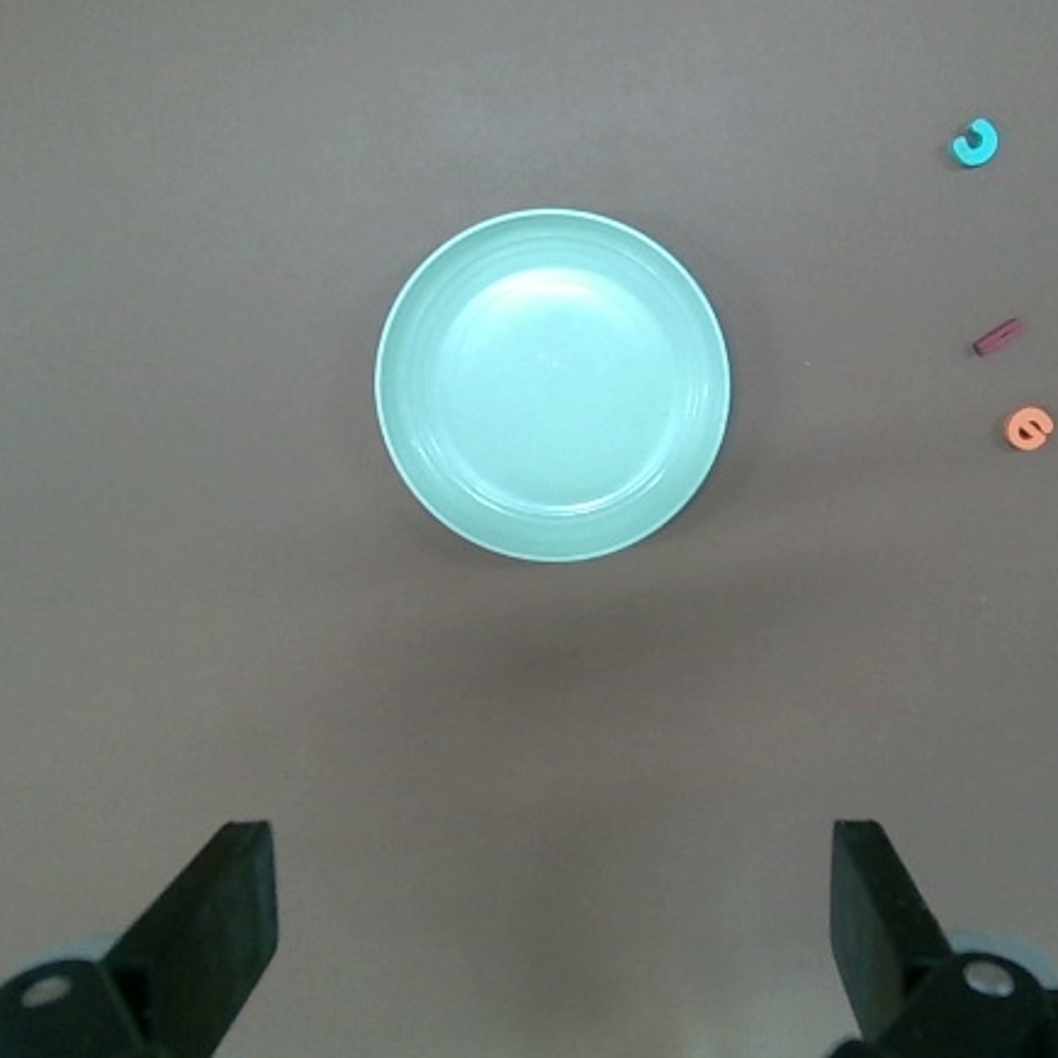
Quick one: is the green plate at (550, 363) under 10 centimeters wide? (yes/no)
No.
